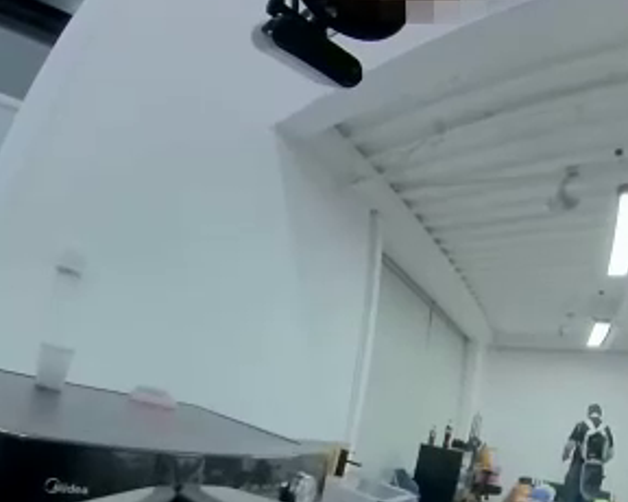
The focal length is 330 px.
The spot at pixel 214,219 appears at a camera distance of 1.4 m.
The spot at pixel 376,158 appears at a camera distance of 2.4 m.
The spot at pixel 131,171 appears at a camera distance of 1.1 m.
The spot at pixel 179,129 appears at a camera distance of 1.4 m.
